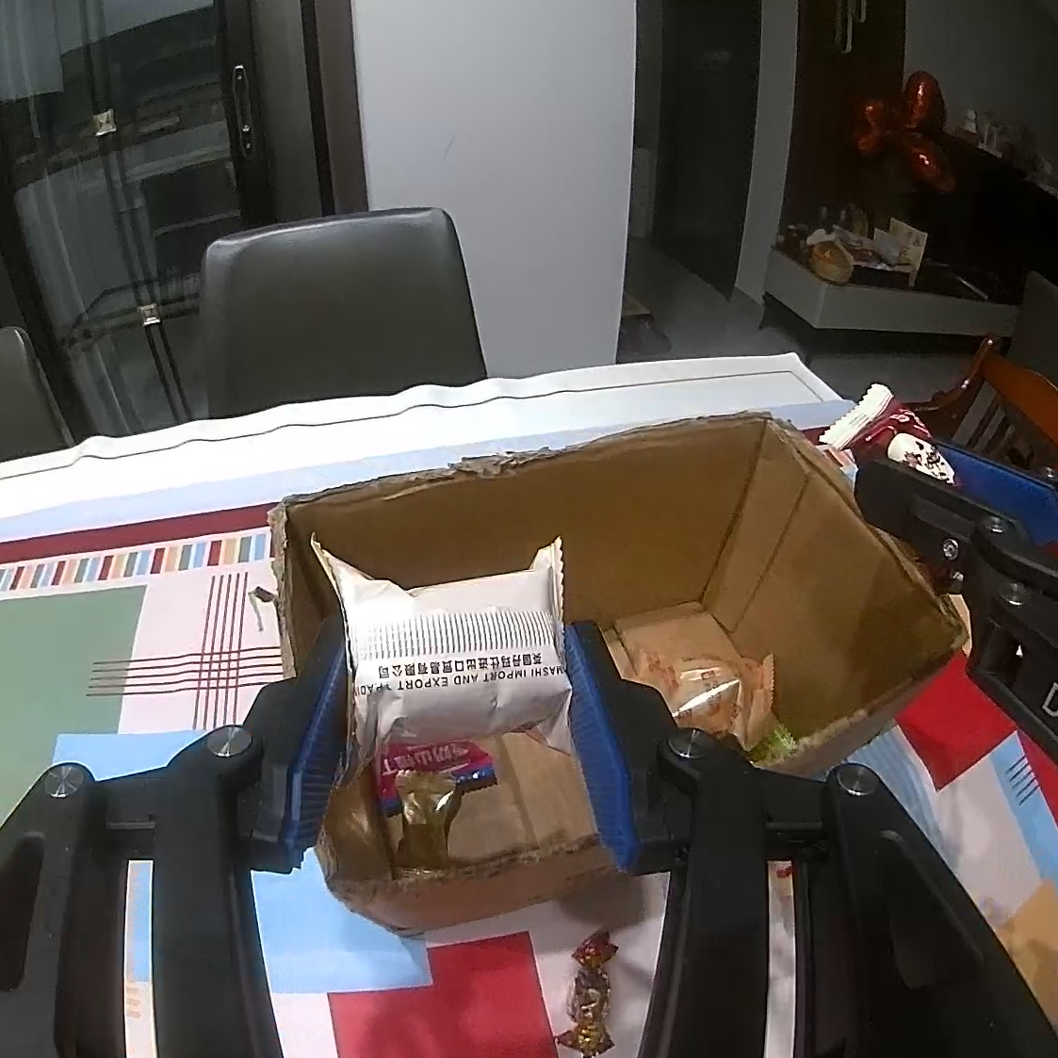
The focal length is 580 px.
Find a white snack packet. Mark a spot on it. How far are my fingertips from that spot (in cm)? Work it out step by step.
Where the fingertips would meet: pixel (457, 638), depth ≈ 13.1 cm
White snack packet: pixel (457, 660), depth ≈ 10.1 cm
Forward = object depth - fingertip depth = 10.1 - 13.1 = -3.0 cm
Right of the fingertips ≈ 0.0 cm
Down from the fingertips ≈ -0.4 cm
Total distance = sqrt(forward^2 + right^2 + down^2) = sqrt((-3.0)^2 + 0.0^2 + (-0.4)^2) = 3.0 cm
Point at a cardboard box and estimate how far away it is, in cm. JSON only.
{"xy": [719, 520], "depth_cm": 28.7}
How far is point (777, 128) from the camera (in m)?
1.792
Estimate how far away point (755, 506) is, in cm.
27.1
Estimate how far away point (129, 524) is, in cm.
42.9
